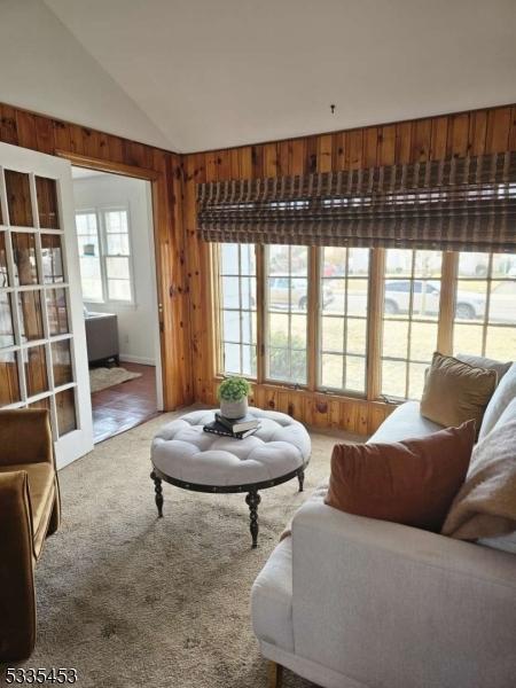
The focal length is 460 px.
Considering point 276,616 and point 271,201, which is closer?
point 276,616

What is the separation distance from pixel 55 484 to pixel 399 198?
2668 mm

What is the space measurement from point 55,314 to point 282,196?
185 cm

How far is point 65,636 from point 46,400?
1645 millimetres

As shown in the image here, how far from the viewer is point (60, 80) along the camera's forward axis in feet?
9.37

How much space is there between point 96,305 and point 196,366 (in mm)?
2806

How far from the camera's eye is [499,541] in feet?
3.95

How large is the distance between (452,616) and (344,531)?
1.05ft

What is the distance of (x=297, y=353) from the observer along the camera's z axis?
3885 mm

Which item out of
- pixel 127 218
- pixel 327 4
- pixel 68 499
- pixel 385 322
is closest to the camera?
pixel 327 4

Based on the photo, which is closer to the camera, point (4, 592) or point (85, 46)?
point (4, 592)

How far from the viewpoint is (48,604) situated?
1.92 meters

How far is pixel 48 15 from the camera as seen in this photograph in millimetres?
2686

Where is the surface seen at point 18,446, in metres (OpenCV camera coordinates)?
(-1.16, 0.50, 2.23)

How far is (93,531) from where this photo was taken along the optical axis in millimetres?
2443

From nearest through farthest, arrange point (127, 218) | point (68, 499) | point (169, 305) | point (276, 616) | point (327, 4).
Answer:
point (276, 616), point (327, 4), point (68, 499), point (169, 305), point (127, 218)

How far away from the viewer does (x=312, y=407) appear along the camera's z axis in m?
3.84

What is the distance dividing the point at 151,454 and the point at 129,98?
2.58 m

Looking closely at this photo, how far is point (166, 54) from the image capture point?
287 cm

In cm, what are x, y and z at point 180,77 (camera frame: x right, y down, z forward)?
(-52, -178, 308)

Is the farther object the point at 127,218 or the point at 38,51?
the point at 127,218

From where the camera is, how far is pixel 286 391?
3934mm

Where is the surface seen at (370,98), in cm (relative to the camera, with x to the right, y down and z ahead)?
(71, -155, 291)
